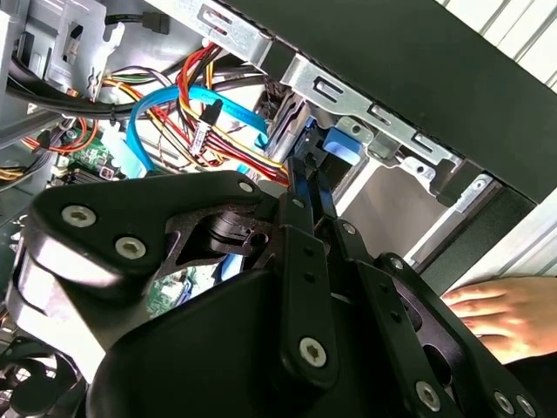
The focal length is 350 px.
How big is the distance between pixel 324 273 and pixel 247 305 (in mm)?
22

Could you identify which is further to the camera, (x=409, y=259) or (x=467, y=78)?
(x=409, y=259)

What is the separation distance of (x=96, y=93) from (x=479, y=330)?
41.7 cm

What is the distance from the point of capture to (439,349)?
9.8 cm

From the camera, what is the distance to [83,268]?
2.63 inches

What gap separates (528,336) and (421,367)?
1.240 ft

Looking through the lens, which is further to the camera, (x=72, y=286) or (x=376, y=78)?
(x=376, y=78)

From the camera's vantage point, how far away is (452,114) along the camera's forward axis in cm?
13.0

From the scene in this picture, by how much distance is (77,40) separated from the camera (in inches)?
8.64

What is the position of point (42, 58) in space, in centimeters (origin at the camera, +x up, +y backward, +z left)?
(11.6, -26.7, 18.4)

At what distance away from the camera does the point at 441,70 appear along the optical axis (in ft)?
0.401

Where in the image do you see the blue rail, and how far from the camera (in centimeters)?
[335, 148], 14.7 centimeters

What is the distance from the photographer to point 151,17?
260mm

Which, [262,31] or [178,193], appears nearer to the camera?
[178,193]

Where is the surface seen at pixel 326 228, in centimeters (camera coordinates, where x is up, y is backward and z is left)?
(-0.8, -13.4, -1.9)

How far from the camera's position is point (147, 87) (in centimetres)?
28.3

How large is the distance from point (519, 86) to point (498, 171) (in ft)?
0.110

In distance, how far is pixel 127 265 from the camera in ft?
0.222
